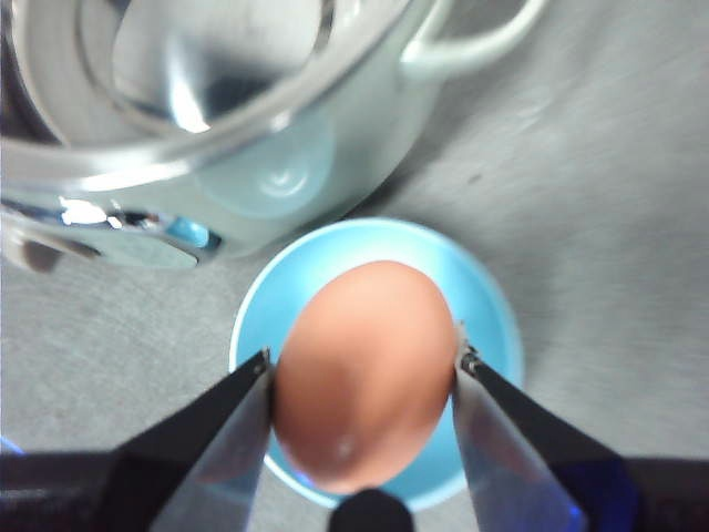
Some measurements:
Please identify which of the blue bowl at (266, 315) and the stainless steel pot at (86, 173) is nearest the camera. the stainless steel pot
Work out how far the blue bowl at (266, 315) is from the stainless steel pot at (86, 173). 4.0 inches
